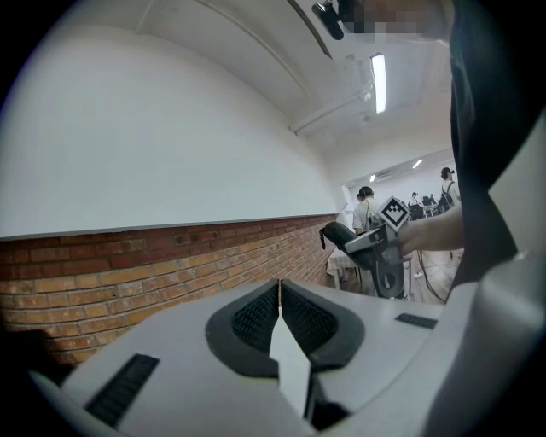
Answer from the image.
> Estimate the distance between the camera and the case @ 337,232. Use inches. Roughly is fine.
12 inches
> Is the surface at 170,125 further away from the camera than the surface at 236,315?
Yes
> Could you check which is nearer to the camera, the surface at 253,201 or the surface at 362,240?
The surface at 362,240
> distance from camera to the surface at 373,144? Use inches. Roughly is fine.
92 inches
> From the case @ 337,232, how far is the surface at 236,315? Use inches. Roughly is fine.
12 inches
> how far away is the surface at 246,320 from the camera in this shot
Use inches. Roughly is fine.
3 inches
